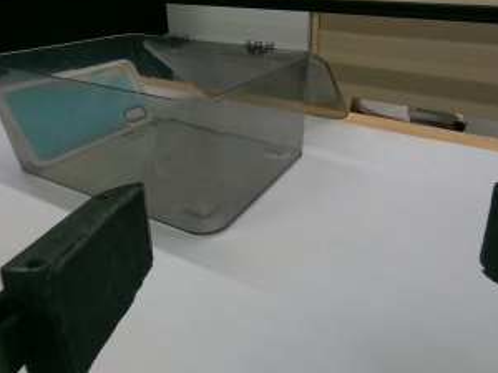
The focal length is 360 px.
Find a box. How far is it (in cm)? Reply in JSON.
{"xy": [170, 111], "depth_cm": 20.6}
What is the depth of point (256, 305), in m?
0.198
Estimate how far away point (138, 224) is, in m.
0.086
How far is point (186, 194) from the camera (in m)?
0.235
